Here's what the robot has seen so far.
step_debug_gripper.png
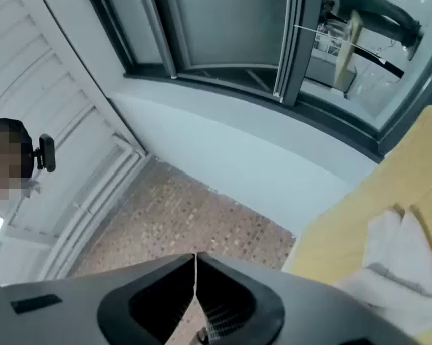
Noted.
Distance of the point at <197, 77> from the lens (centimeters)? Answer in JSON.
{"answer_cm": 95.5}
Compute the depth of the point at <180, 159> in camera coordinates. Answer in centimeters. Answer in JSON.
{"answer_cm": 167.3}
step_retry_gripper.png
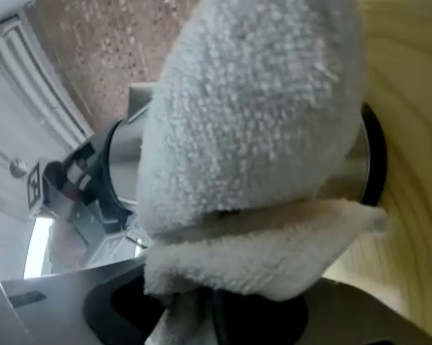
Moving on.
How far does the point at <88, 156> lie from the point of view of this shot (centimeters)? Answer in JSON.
{"answer_cm": 13.3}
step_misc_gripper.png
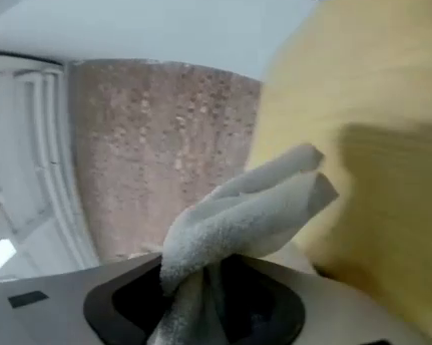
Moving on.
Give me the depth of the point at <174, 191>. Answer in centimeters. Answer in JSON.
{"answer_cm": 169.8}
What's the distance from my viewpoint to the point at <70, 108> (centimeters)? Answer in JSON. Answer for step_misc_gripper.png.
{"answer_cm": 121.9}
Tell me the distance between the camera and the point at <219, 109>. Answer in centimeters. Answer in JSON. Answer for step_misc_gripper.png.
{"answer_cm": 139.2}
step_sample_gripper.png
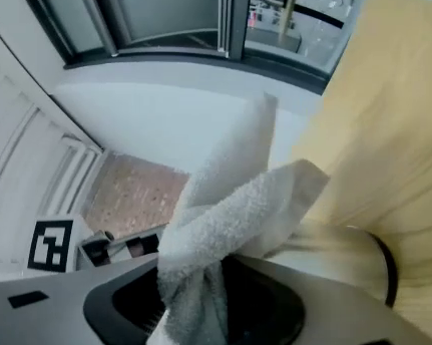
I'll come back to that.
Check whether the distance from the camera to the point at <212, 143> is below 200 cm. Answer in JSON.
{"answer": true}
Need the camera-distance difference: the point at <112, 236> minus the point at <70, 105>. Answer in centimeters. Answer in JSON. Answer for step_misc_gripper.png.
{"answer_cm": 73.9}
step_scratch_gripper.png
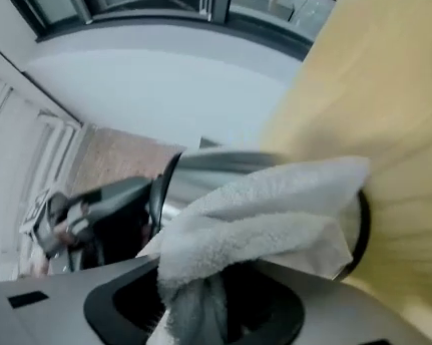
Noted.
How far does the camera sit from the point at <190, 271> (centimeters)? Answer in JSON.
{"answer_cm": 6.8}
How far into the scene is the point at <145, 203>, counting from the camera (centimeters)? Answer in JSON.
{"answer_cm": 15.5}
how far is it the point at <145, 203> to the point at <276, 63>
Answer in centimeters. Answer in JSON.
{"answer_cm": 83.0}
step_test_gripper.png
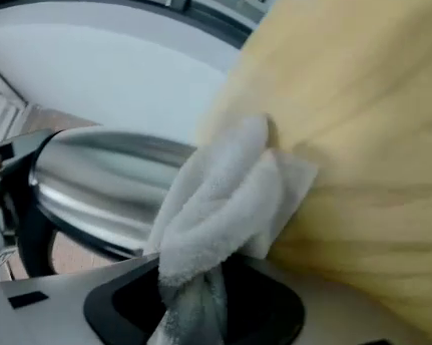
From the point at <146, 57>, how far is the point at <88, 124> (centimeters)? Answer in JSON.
{"answer_cm": 120.6}
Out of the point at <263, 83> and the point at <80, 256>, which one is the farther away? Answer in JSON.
{"answer": "point at <80, 256>"}
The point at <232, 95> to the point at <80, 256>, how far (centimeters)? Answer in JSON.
{"answer_cm": 178.7}
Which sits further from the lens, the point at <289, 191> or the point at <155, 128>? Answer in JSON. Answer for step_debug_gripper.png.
{"answer": "point at <155, 128>"}
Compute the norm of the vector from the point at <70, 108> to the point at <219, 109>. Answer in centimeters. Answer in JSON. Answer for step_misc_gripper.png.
{"answer_cm": 170.6}
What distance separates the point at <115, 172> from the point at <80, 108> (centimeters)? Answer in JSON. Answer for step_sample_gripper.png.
{"answer_cm": 89.3}
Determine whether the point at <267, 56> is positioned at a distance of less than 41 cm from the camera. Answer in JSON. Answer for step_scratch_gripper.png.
{"answer": false}
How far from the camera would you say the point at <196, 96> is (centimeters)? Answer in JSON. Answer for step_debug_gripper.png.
{"answer_cm": 95.6}
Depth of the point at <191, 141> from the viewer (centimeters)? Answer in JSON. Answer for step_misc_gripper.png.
{"answer_cm": 149.8}
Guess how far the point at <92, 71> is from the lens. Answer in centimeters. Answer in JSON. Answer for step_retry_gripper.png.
{"answer_cm": 112.5}
